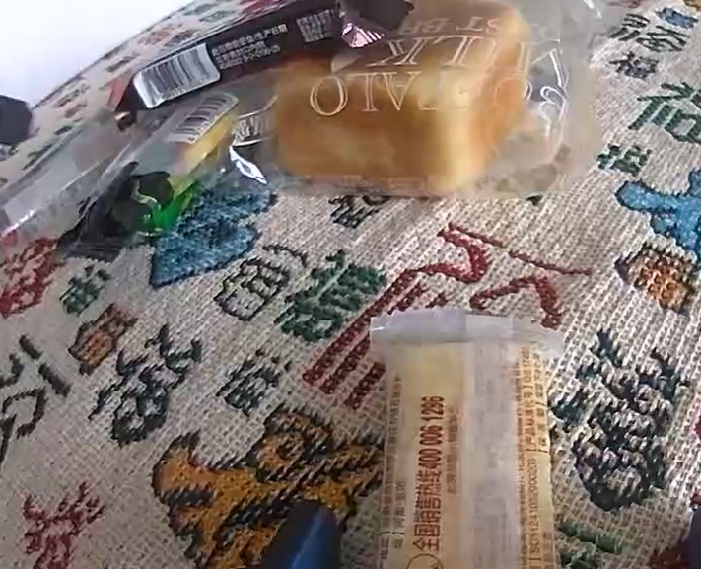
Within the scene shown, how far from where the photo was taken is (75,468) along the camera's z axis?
14.9 centimetres

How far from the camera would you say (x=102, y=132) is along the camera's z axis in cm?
26.3

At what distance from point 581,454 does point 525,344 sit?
2.7 cm

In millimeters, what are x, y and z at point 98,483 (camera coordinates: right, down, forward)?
(-68, 48, 144)

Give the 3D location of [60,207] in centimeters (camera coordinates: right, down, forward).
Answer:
(-13.3, -3.7, 25.3)

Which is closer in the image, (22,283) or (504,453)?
(504,453)

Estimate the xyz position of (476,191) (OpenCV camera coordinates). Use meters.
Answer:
(0.040, -0.030, 0.192)

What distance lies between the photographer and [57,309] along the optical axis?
0.20 m

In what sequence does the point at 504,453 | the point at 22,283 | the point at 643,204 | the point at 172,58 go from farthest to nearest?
1. the point at 22,283
2. the point at 172,58
3. the point at 643,204
4. the point at 504,453

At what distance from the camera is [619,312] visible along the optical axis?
143 mm

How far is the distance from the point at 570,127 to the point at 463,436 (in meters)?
0.14

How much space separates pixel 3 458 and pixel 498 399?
14.7cm

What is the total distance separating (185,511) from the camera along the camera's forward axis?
0.432ft

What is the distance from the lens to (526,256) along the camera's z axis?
168mm

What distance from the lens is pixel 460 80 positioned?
0.16 meters

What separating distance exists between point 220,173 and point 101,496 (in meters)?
0.11

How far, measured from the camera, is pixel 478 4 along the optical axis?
0.595ft

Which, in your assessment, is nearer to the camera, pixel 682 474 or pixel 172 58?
pixel 682 474

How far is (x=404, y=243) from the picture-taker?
0.18 metres

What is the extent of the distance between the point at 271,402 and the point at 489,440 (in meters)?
0.06

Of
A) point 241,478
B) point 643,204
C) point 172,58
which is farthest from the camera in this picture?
point 172,58

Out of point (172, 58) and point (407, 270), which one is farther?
point (172, 58)

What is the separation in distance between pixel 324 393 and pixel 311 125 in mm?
82
